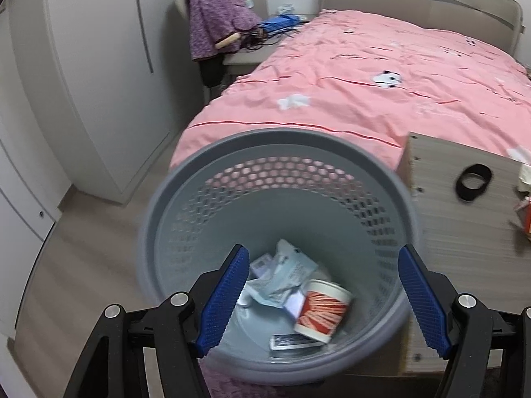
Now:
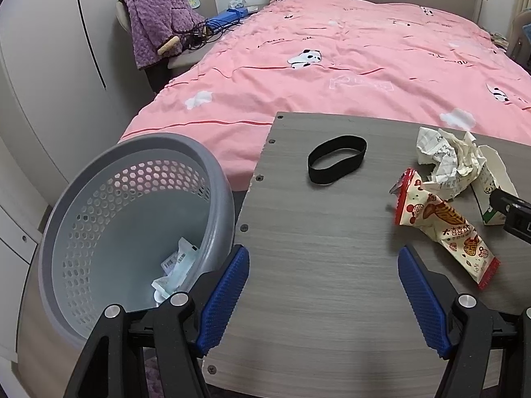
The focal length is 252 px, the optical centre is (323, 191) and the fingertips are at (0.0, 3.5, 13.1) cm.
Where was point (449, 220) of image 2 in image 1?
out of view
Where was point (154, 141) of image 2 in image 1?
[295, 136]
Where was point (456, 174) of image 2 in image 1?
out of view
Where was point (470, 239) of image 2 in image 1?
out of view
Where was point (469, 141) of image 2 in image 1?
out of view
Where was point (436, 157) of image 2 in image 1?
out of view
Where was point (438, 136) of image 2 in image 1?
out of view
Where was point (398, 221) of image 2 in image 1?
[529, 230]
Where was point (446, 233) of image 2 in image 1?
out of view
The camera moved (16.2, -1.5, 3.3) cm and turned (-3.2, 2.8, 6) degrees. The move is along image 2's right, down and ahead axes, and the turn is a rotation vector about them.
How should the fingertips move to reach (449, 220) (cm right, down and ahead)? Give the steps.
In image 1: out of view, so can't triangulate
Depth ≈ 19.1 cm
Right of the camera ≈ 10.6 cm
Down from the camera ≈ 2.4 cm
From the fingertips = (right, down, depth) - fingertips = (10.6, 2.4, 19.1) - (0.0, 3.5, 13.1) = (10.6, -1.1, 6.0) cm
Is that point where the fingertips would close? no
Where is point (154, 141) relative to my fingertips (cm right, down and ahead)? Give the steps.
In image 1: (295, 136)
Lens distortion: too large to triangulate
Depth ≈ 25.8 cm
Right of the camera ≈ -21.1 cm
Down from the camera ≈ -6.2 cm
From the fingertips = (right, down, depth) - fingertips = (-21.1, -6.2, 25.8) - (0.0, 3.5, 13.1) = (-21.1, -9.7, 12.7) cm
Is that point where the fingertips would close? no
